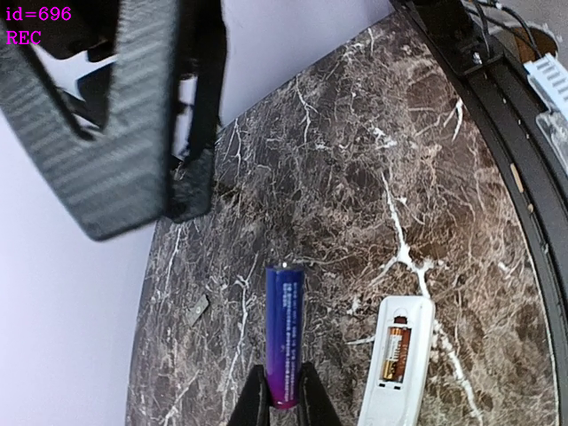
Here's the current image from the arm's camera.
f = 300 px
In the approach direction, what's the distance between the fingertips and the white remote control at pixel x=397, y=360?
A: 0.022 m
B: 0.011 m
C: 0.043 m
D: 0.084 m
D
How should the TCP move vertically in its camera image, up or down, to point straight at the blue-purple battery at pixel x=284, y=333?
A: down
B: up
B
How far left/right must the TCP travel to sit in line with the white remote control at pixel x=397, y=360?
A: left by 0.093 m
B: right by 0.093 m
B
